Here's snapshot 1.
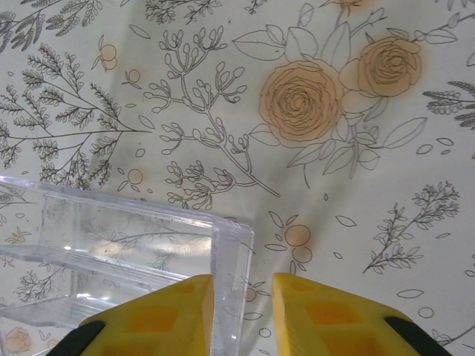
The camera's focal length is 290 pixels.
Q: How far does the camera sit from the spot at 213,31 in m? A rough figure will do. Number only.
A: 0.14
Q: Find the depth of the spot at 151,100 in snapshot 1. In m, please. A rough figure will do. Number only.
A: 0.16
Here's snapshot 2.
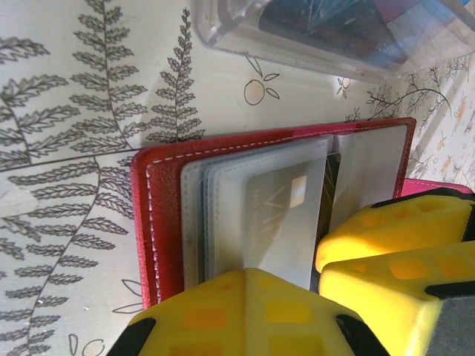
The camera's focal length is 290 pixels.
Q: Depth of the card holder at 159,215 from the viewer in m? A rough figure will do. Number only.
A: 0.07
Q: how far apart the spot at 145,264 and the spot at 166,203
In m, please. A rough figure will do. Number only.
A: 0.02
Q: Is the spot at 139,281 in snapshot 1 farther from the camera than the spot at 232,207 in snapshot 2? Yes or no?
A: Yes.
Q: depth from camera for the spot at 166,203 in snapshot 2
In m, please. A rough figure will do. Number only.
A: 0.07
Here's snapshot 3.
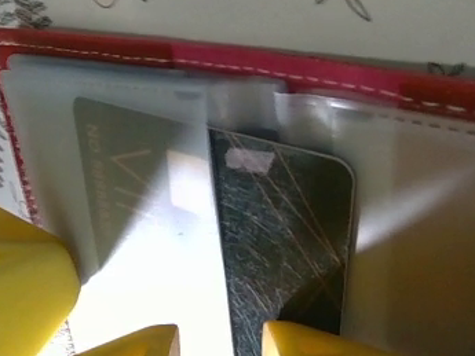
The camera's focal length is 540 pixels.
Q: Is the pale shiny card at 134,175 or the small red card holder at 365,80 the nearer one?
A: small red card holder
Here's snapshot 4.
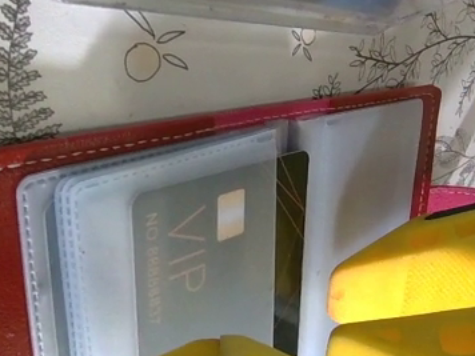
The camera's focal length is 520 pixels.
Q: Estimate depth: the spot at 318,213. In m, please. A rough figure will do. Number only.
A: 0.14
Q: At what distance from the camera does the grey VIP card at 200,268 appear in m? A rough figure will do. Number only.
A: 0.11
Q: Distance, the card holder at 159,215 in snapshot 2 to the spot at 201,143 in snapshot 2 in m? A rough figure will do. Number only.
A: 0.02
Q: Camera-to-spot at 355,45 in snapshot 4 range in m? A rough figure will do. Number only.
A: 0.15
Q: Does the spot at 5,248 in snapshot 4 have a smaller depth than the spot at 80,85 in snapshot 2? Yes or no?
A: No.
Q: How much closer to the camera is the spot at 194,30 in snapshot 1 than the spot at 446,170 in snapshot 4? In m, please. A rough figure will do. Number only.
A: 0.07
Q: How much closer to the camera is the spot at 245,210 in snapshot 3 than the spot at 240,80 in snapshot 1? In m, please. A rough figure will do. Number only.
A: 0.05
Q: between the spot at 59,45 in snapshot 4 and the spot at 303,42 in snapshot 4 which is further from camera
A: spot at 303,42 in snapshot 4
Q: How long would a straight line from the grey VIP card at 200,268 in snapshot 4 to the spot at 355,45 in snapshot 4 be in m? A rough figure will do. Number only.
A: 0.08
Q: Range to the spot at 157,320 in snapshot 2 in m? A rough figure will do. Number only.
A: 0.06
